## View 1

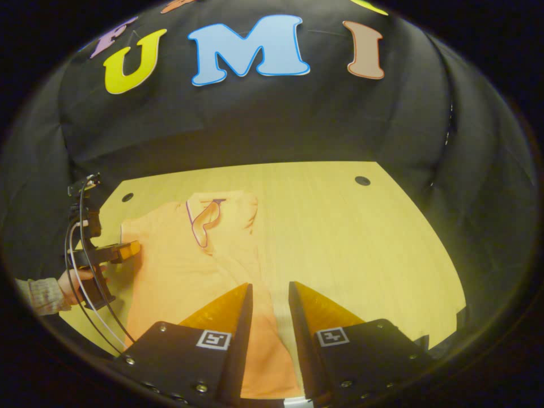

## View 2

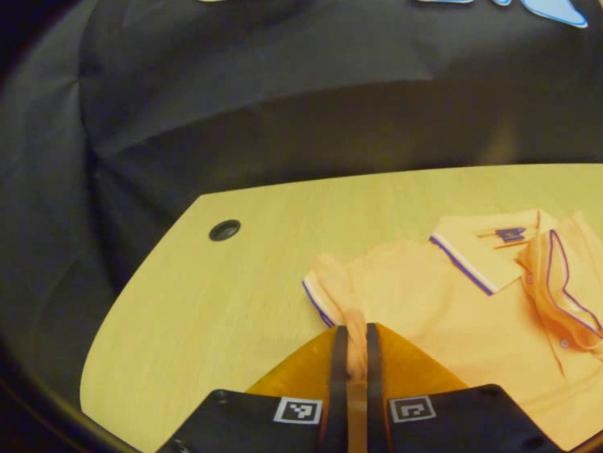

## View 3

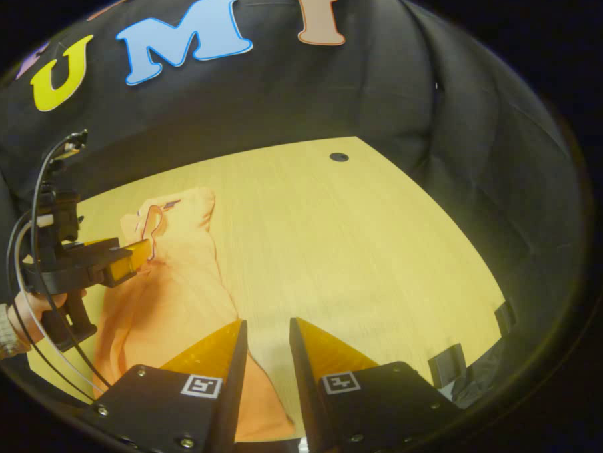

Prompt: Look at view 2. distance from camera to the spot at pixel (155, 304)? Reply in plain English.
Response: The spot at pixel (155, 304) sits 30.7 cm from the camera.

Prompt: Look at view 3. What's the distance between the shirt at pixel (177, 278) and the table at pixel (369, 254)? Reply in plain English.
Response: The straight-line distance between the shirt at pixel (177, 278) and the table at pixel (369, 254) is 31.3 cm.

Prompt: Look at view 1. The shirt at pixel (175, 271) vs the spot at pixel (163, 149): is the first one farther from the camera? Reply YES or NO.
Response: NO

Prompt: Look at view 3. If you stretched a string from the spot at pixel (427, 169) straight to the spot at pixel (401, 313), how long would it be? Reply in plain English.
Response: The segment joining the spot at pixel (427, 169) and the spot at pixel (401, 313) has a length of 54.4 cm.

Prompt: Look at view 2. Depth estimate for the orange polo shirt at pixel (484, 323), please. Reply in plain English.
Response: The range from the camera to the orange polo shirt at pixel (484, 323) is 16.9 cm.

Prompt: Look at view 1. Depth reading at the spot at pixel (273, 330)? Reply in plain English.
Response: The camera is separated from the spot at pixel (273, 330) by 22.2 cm.

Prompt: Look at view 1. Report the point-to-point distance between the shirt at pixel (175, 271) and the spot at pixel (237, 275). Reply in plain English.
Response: The vector from the shirt at pixel (175, 271) to the spot at pixel (237, 275) has a length of 13.4 cm.

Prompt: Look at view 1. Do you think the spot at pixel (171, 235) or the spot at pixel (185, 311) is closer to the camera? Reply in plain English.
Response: Of the spot at pixel (171, 235) and the spot at pixel (185, 311), the lower depth value goes to the spot at pixel (185, 311).

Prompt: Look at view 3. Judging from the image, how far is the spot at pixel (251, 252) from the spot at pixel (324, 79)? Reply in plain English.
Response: The segment joining the spot at pixel (251, 252) and the spot at pixel (324, 79) has a length of 57.9 cm.

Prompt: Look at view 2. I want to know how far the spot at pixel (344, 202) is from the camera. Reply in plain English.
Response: From where the picture was taken, the spot at pixel (344, 202) is about 41.7 cm away.

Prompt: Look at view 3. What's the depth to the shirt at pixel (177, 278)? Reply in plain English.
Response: Measured from the camera, the shirt at pixel (177, 278) is 28.1 cm away.

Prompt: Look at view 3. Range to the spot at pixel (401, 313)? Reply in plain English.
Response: The distance from the camera to the spot at pixel (401, 313) is 25.3 cm.

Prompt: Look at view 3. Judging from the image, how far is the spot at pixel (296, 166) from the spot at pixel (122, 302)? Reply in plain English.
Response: The distance separating the spot at pixel (296, 166) and the spot at pixel (122, 302) is roughly 53.1 cm.

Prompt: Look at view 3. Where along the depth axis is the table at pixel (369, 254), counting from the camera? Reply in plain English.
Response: The camera is separated from the table at pixel (369, 254) by 33.7 cm.

